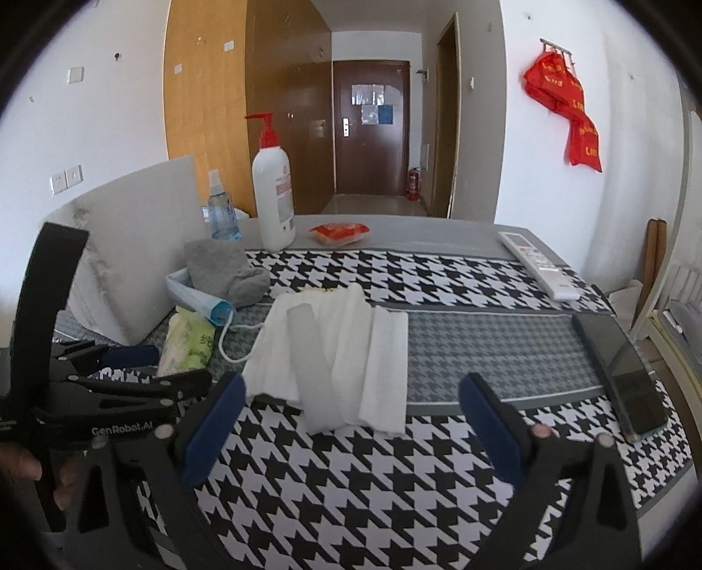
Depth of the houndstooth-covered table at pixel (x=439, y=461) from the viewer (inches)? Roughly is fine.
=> 5 in.
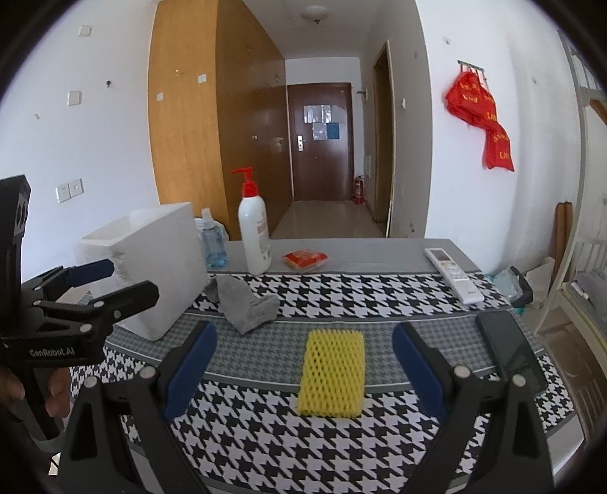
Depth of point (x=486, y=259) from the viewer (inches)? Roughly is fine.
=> 51 in.
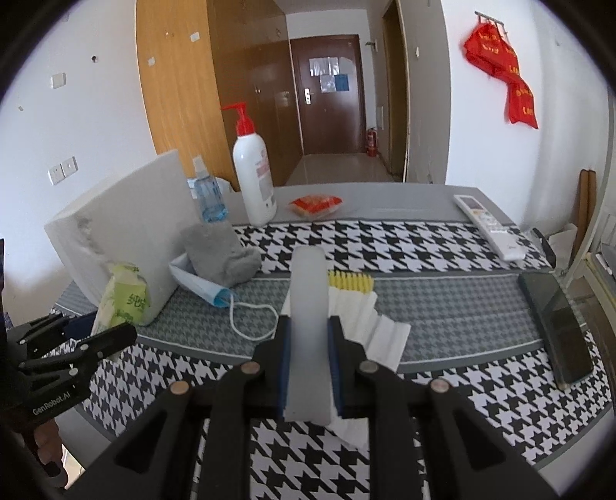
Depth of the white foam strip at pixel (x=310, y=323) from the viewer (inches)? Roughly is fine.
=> 5 in.
